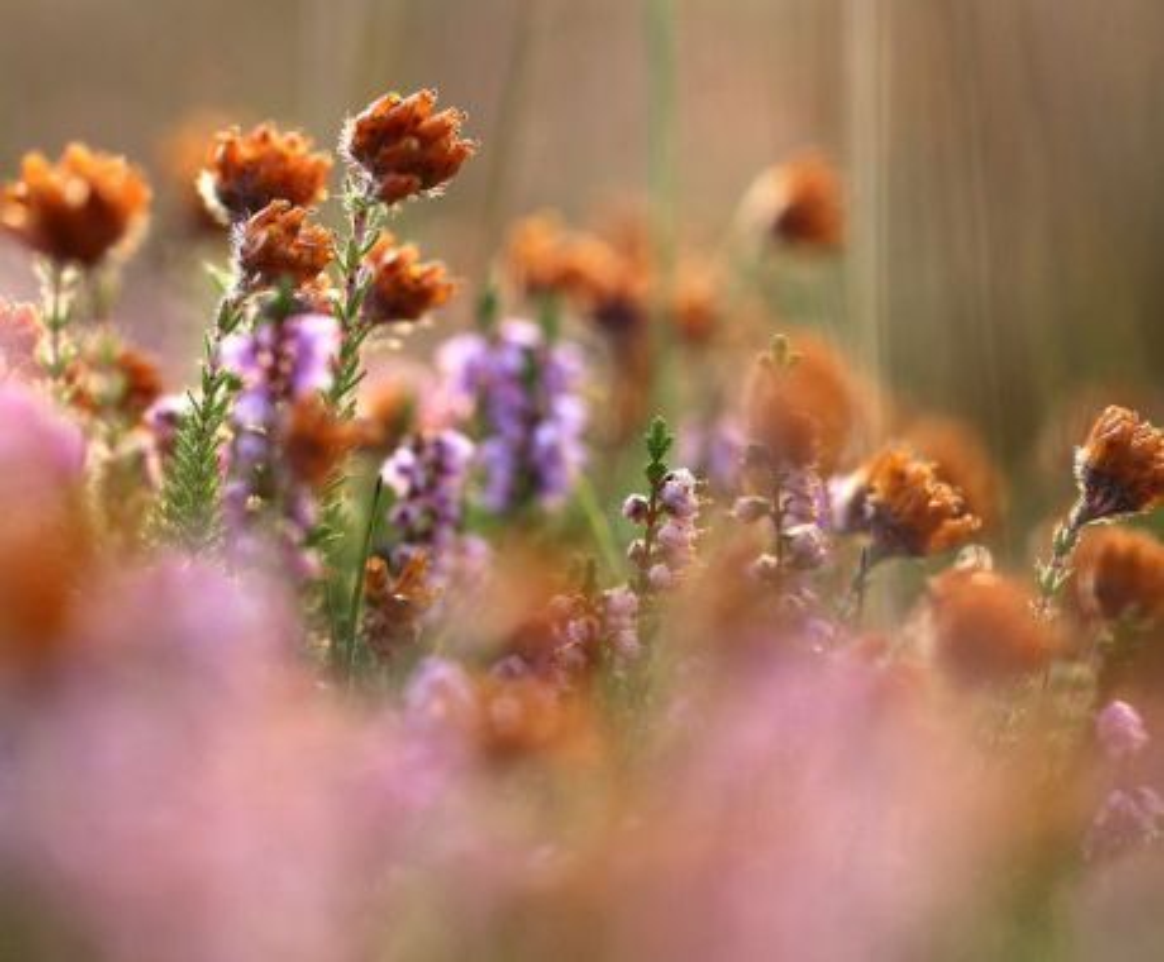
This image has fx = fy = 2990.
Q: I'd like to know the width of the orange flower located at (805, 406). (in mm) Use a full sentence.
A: The width across the orange flower located at (805, 406) works out to 14 mm.
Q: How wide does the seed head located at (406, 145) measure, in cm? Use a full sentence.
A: Measured across, the seed head located at (406, 145) comes to 1.4 cm.
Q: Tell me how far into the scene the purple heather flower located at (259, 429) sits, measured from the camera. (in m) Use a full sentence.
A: The z-distance from the camera to the purple heather flower located at (259, 429) is 0.317 m.
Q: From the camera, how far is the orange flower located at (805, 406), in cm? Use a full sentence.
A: The distance between the lens and the orange flower located at (805, 406) is 32.5 cm.
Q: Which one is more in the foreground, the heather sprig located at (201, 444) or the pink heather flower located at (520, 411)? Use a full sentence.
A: From the camera's viewpoint, the closer of the heather sprig located at (201, 444) and the pink heather flower located at (520, 411) is the heather sprig.
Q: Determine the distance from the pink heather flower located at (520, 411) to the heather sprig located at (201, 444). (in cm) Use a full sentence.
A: The 3D distance between the pink heather flower located at (520, 411) and the heather sprig located at (201, 444) comes to 13.3 cm.
